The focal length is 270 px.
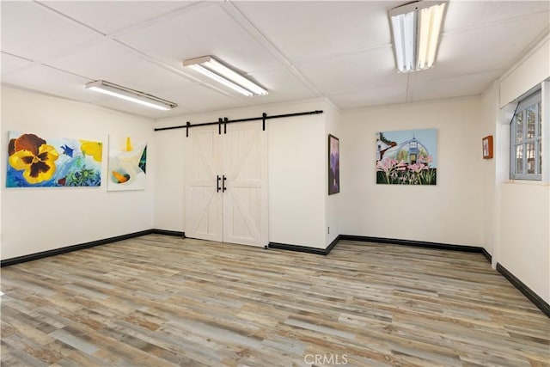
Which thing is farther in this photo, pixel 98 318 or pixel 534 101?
pixel 534 101

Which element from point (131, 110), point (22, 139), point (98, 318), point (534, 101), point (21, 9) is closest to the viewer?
point (21, 9)

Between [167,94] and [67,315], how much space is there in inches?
128

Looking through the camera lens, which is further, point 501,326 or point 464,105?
point 464,105

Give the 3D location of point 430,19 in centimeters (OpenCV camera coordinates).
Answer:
(127, -135, 222)

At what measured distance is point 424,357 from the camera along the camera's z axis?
194 centimetres

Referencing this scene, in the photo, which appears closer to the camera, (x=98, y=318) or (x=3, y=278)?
(x=98, y=318)

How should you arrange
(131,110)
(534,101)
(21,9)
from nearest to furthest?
(21,9) < (534,101) < (131,110)

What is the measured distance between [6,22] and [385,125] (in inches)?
207

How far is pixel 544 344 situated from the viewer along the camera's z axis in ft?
6.82

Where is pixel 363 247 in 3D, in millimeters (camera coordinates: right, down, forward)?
(1593, 1165, 4891)

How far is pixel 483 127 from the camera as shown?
14.3ft

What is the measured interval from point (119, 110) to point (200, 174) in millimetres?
2016

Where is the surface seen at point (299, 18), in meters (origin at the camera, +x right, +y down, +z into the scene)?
(0.20, -1.38, 2.26)

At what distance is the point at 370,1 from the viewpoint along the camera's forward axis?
2039mm

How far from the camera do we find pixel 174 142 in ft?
19.7

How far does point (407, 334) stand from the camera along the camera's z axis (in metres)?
2.22

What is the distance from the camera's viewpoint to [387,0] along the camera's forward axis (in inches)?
79.7

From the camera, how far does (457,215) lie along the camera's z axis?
15.5 feet

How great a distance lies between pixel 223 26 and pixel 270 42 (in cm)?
51

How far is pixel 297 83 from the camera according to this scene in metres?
3.87

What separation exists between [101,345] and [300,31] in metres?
3.10

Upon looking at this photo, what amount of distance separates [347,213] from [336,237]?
59cm
